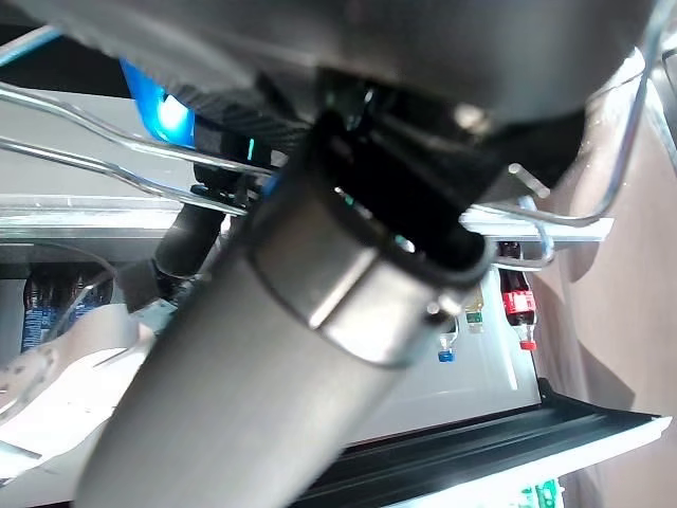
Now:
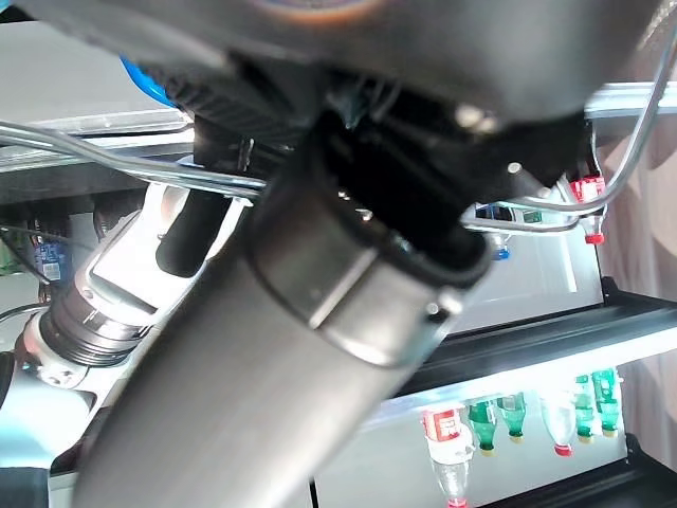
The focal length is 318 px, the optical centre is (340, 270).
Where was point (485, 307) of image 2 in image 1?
[433, 404]
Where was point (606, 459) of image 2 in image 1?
out of view
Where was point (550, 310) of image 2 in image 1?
[494, 410]
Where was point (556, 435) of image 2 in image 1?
out of view
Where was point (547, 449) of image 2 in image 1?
out of view
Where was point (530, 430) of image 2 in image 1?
out of view
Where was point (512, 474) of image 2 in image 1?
out of view
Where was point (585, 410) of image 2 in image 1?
out of view
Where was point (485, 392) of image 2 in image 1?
out of view
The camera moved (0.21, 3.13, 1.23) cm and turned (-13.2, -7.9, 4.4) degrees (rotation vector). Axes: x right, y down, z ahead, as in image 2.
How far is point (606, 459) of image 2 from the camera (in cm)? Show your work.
Same point in image 1: out of view, so can't triangulate
Depth by eye ≈ 75.5 cm
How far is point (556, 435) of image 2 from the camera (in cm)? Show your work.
Same point in image 1: out of view, so can't triangulate
Depth by eye ≈ 59.1 cm
